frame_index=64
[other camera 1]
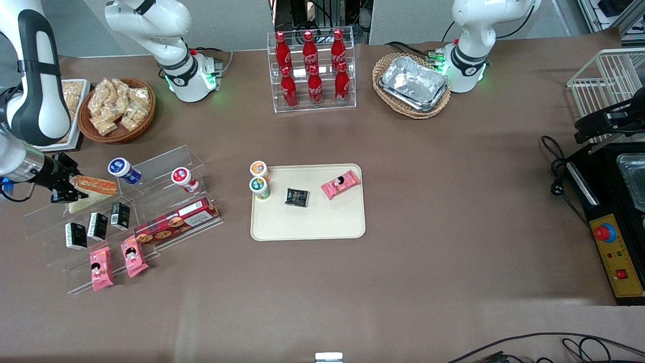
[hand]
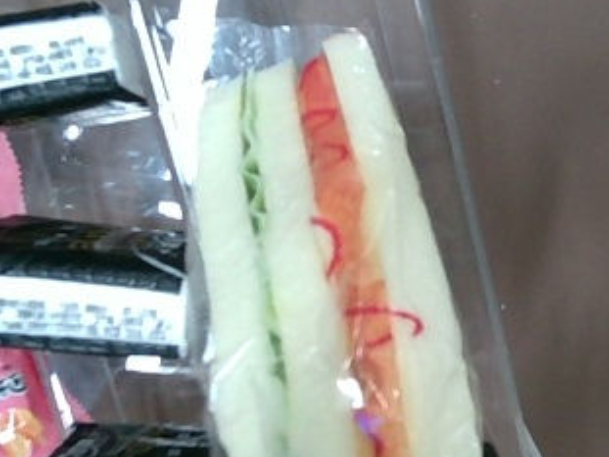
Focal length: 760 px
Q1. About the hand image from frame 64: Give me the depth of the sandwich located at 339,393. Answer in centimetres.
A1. approximately 13.9 centimetres

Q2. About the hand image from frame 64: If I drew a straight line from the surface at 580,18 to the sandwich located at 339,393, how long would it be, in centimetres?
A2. approximately 26.3 centimetres

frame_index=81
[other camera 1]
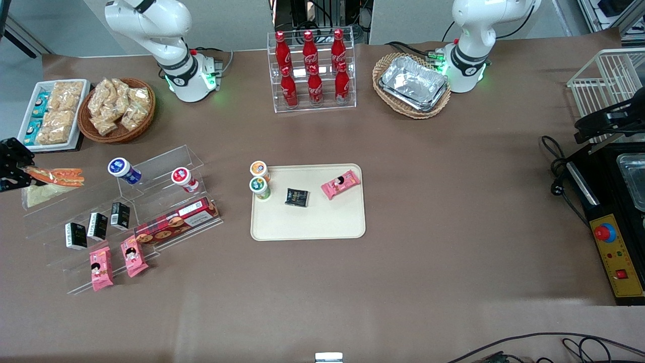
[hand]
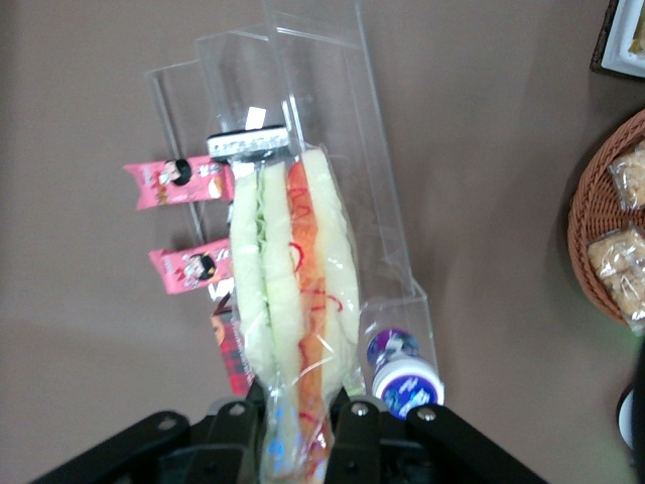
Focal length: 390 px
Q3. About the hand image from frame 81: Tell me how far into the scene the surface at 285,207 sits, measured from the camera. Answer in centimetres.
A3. approximately 18.0 centimetres

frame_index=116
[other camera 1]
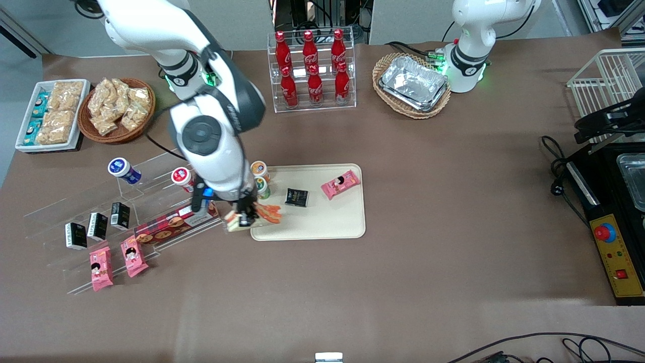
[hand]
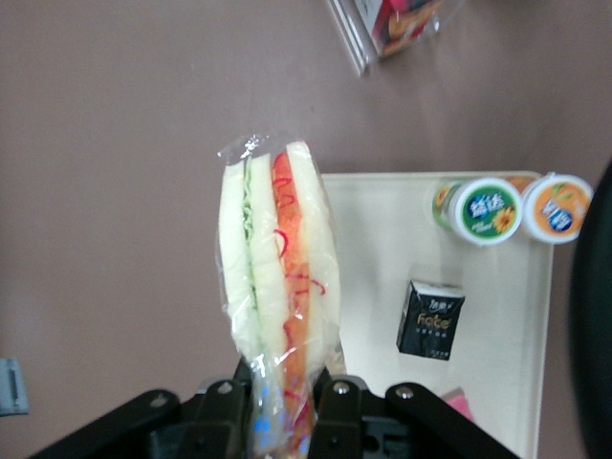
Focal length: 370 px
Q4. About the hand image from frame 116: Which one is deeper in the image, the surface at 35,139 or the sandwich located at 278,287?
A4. the surface at 35,139

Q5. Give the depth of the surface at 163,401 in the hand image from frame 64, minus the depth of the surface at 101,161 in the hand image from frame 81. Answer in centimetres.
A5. -12.8 centimetres

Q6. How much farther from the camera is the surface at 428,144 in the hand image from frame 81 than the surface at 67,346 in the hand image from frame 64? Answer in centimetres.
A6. 26.1 centimetres

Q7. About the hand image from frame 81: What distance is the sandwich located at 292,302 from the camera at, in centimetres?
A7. approximately 14.8 centimetres

